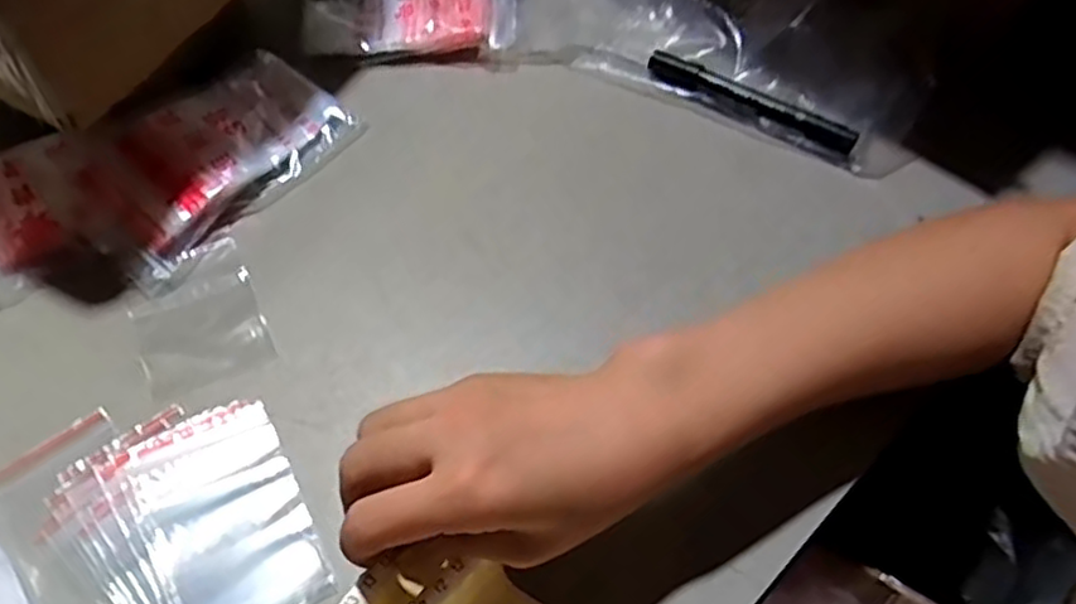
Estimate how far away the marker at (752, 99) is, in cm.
50.0
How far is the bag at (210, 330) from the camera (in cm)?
45.0
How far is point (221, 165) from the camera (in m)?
0.480
